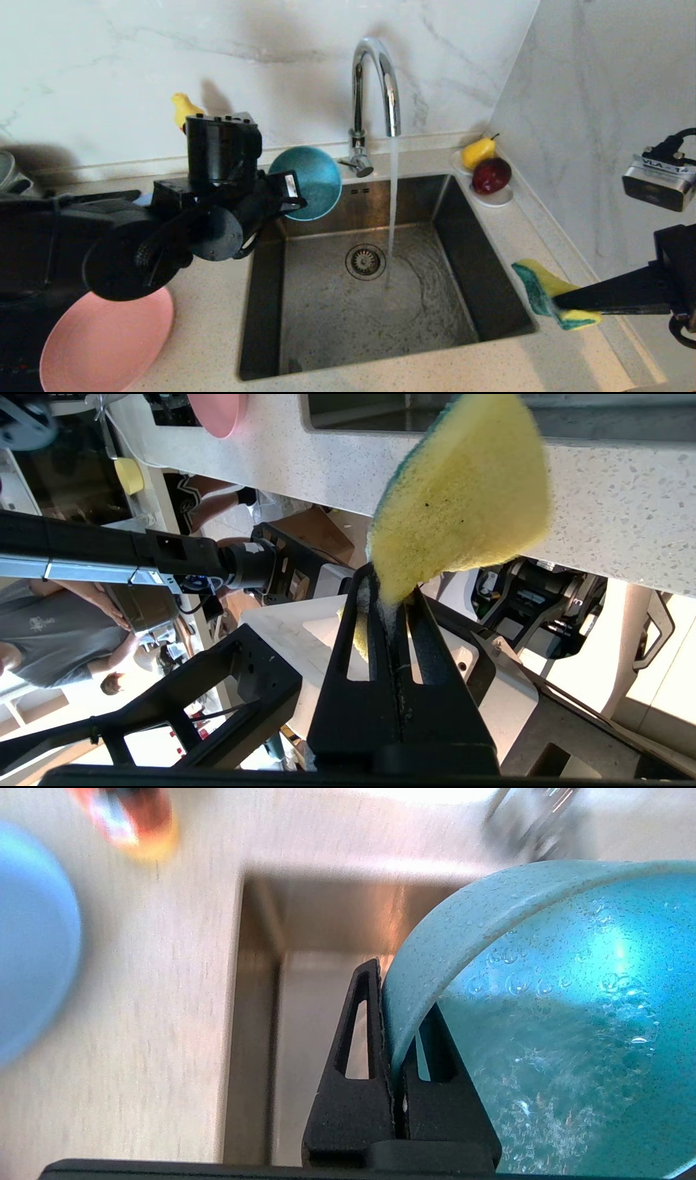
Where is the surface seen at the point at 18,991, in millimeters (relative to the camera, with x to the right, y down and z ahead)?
(-250, 2, 263)

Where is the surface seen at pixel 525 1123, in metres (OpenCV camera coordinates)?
(0.084, 0.064, 0.167)

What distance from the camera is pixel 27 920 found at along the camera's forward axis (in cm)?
28.7

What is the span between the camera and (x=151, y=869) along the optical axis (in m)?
0.338

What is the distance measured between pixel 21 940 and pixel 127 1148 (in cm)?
18.7

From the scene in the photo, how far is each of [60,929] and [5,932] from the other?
0.039m

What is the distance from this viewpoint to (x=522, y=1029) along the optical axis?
0.566 ft

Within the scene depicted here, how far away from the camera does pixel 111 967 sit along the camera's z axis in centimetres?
29.5

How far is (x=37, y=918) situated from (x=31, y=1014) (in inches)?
3.32

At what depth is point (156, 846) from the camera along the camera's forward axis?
1.052ft

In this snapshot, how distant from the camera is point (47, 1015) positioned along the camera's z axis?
0.854ft

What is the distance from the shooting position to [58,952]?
278mm

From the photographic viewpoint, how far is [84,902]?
1.025ft

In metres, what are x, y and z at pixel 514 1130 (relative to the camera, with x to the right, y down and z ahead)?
(0.078, 0.067, 0.166)

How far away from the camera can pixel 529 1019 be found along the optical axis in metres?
0.171
